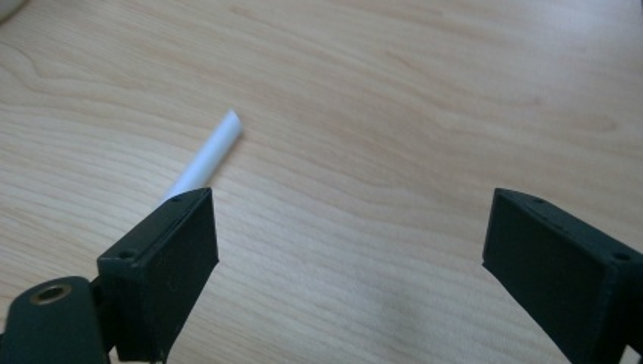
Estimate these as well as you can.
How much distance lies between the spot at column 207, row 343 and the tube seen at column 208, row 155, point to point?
3.3 inches
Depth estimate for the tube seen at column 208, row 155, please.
6.4 inches
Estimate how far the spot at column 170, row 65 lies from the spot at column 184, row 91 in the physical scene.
1.0 inches
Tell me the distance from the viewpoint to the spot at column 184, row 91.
7.7 inches
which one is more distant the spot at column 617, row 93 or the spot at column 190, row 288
The spot at column 617, row 93
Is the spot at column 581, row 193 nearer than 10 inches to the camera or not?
Yes
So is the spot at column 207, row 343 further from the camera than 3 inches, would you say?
Yes
